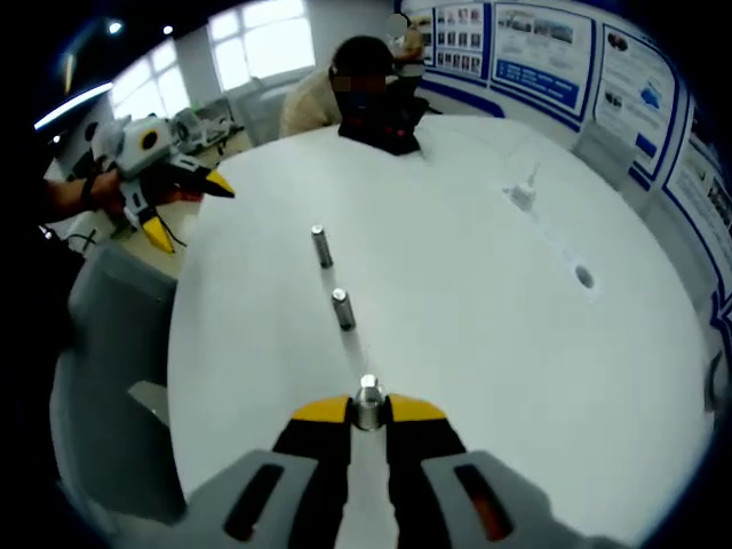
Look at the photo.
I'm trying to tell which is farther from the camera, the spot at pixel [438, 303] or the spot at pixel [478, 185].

spot at pixel [478, 185]

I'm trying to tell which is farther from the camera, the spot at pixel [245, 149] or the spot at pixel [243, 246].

spot at pixel [245, 149]

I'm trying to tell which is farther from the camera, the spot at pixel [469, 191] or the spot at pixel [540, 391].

spot at pixel [469, 191]

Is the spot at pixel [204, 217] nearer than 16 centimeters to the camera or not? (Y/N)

N

